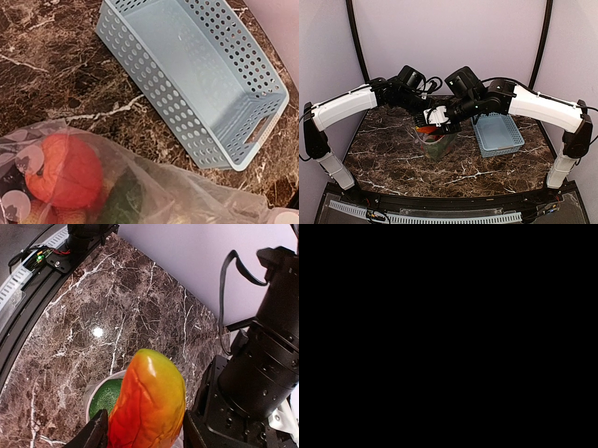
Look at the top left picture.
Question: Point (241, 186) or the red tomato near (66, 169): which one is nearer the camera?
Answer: The red tomato near (66, 169).

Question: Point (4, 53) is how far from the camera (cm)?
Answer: About 30.8 cm.

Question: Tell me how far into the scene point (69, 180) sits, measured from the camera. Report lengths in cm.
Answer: About 19.5 cm.

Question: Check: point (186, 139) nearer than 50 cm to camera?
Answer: Yes.

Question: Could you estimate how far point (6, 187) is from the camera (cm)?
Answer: About 19.6 cm.

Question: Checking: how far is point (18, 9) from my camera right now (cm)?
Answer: About 33.4 cm.

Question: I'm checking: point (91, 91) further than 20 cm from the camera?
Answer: Yes.

